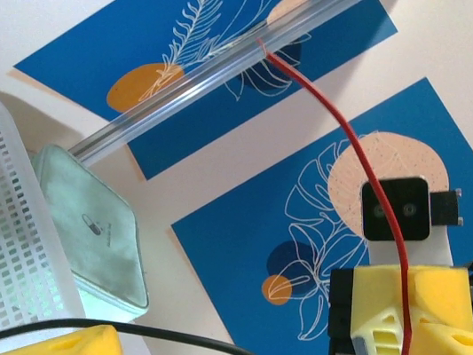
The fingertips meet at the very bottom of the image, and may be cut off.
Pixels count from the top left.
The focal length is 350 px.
<question>Does the end effector have to travel left to line up with the white basket at (25, 286)?</question>
<answer>Yes.</answer>
<question>what depth is the white basket at (25, 286) at
Answer in mm.</question>
<answer>382</answer>
